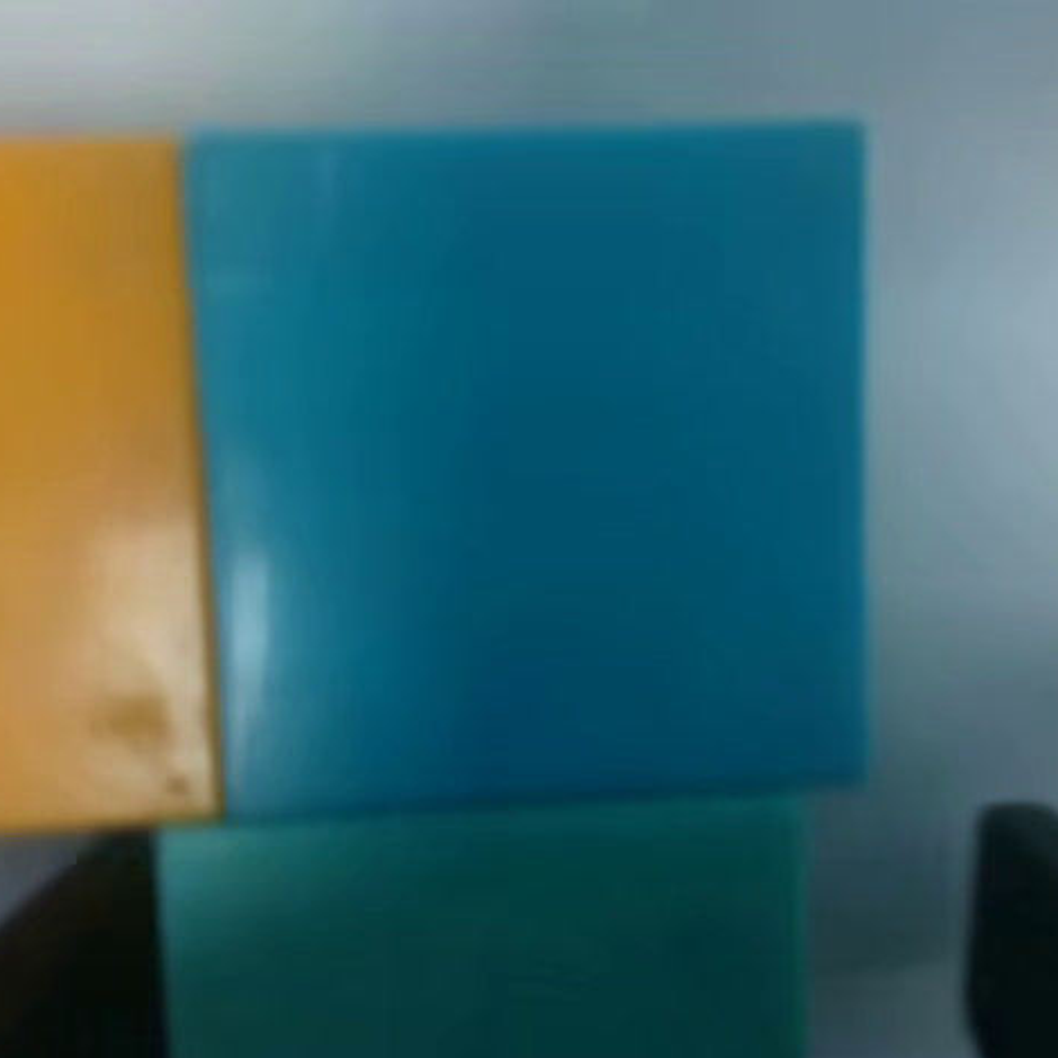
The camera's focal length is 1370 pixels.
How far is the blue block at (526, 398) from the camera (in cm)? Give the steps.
Real size ≈ 4.0 cm
Edge pixels: (523, 133), (533, 799)
Size in the image = √((533 - 523)² + (799 - 133)²) = 666 px
Distance = focal length × real size / size in the image = 1370 × 4.0 / 666 = 8.2 cm
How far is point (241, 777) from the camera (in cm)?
8.5
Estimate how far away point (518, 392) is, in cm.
8.3
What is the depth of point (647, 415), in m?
0.083
